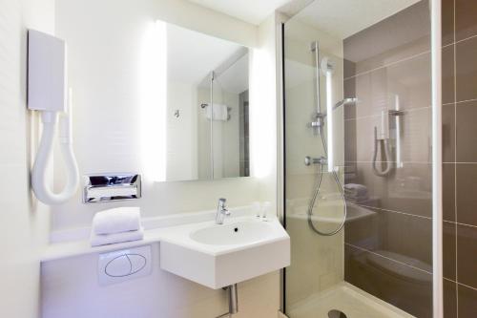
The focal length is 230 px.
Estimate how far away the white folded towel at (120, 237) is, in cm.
105.2
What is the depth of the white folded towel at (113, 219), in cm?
106.9
